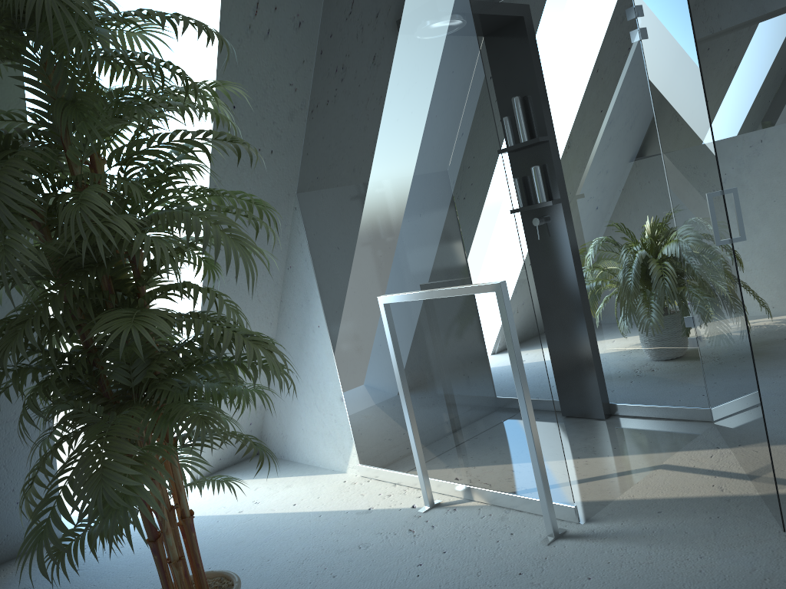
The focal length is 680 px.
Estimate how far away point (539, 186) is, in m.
3.191
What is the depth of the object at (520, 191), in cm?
329.7
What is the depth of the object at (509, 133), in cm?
325.8
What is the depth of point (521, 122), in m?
3.172
